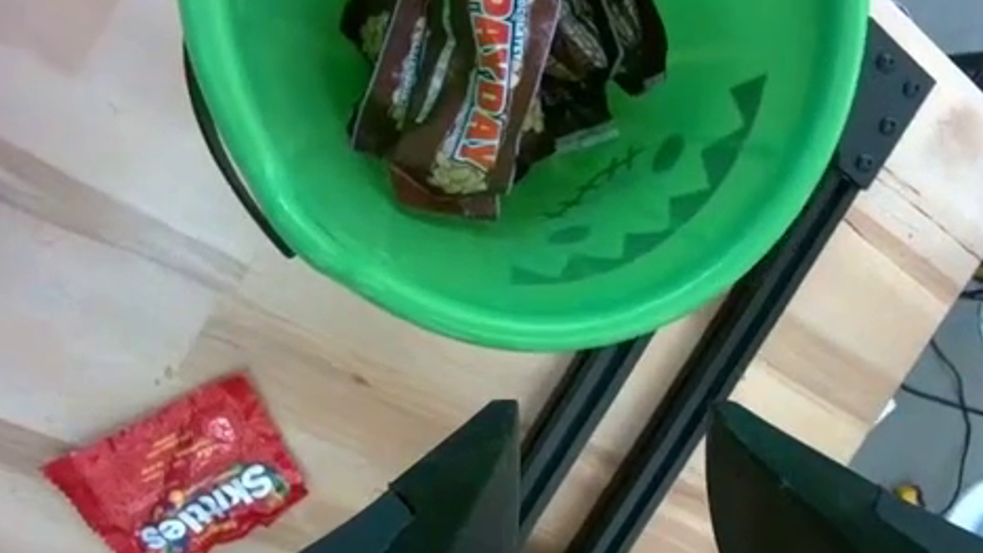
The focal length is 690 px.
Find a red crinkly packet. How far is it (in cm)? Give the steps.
Position in the image: (173, 486)
Endpoints: (94, 529), (276, 429)
Apparent span = √((276 - 94)² + (529 - 429)²) = 208 px
Real span ≈ 8.2 cm
Distance from the camera = focal length · real span / apparent span = 690 · 8.2 / 208 = 27.2 cm
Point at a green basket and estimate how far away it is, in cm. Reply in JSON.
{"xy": [643, 219], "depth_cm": 22.9}
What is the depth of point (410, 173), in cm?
22.8
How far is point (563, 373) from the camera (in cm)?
33.3
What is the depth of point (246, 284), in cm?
28.2
